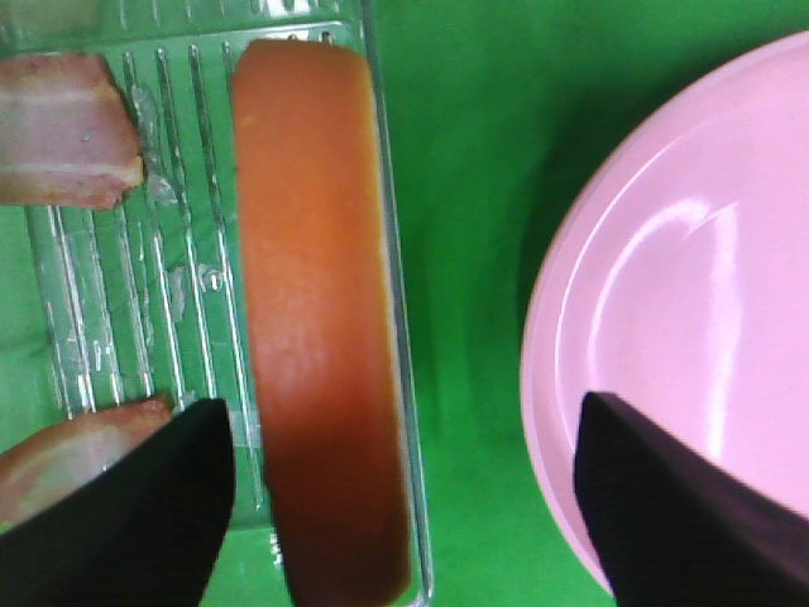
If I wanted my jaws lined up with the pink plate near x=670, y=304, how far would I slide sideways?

Right by 9.1 cm

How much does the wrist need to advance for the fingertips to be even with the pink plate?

About 9.1 cm

